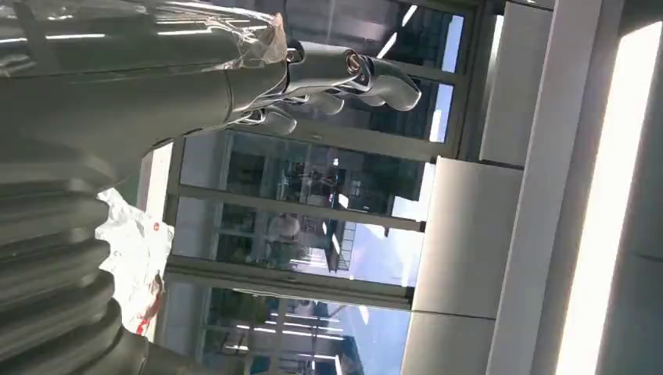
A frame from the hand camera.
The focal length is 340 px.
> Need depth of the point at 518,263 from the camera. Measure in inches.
69.4 inches
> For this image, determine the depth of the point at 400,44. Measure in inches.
73.2 inches
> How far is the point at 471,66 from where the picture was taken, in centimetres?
185.9 centimetres
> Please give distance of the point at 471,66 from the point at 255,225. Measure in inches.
60.2 inches
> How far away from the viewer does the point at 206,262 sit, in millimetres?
1919 millimetres
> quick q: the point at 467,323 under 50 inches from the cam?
no
